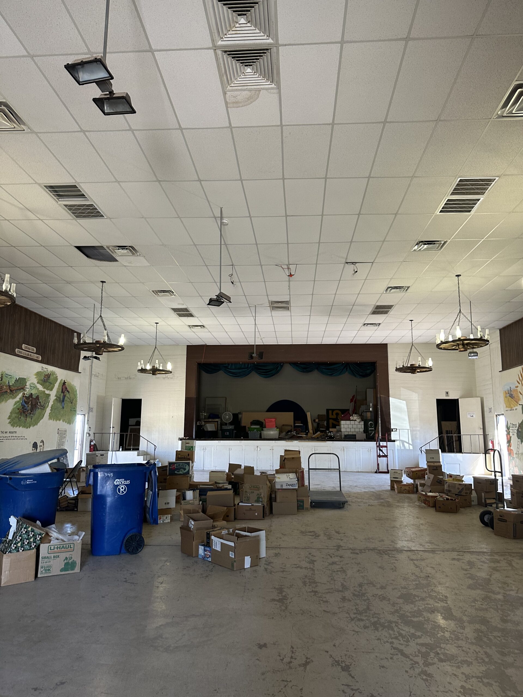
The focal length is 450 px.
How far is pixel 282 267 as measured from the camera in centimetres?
805

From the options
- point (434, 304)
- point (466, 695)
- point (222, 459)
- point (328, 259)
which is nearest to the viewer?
point (466, 695)

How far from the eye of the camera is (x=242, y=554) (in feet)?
15.8

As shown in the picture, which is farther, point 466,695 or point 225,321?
point 225,321

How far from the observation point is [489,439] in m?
14.0

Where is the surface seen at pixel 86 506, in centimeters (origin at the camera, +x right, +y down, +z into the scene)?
(-310, 280, 797)

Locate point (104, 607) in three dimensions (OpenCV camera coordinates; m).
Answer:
(-1.32, 2.17, 3.77)

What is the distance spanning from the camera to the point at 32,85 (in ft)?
12.5

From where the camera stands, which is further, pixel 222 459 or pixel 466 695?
pixel 222 459

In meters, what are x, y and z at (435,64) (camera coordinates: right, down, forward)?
(1.37, -2.23, 3.53)

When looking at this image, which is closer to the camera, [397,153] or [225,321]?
[397,153]

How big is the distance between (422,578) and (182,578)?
2.43m

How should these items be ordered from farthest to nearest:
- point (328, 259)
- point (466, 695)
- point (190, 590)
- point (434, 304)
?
point (434, 304) > point (328, 259) > point (190, 590) > point (466, 695)

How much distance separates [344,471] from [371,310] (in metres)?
5.98

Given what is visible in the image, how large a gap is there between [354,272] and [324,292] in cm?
134

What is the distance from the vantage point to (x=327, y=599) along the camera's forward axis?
3.99 m

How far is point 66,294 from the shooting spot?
9844 mm

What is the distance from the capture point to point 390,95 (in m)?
3.85

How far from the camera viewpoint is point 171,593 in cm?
410

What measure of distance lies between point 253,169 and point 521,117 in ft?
8.58

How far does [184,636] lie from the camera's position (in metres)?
3.25

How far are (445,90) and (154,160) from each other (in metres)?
2.90

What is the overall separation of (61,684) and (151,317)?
9932mm
